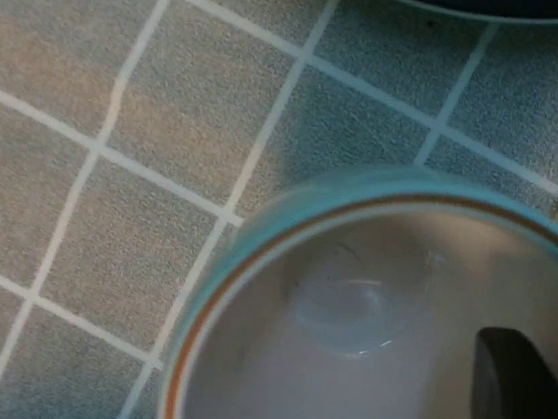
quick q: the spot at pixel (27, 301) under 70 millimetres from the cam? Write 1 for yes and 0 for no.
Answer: 0
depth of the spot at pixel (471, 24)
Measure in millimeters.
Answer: 139 millimetres
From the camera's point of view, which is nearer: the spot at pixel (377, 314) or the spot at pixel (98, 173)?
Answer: the spot at pixel (377, 314)
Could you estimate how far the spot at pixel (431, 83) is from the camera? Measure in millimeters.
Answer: 142 millimetres
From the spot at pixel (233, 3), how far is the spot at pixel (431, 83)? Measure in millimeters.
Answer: 50 millimetres
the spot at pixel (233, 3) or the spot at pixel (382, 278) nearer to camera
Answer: the spot at pixel (382, 278)
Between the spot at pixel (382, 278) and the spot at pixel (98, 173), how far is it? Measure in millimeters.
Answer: 76 millimetres
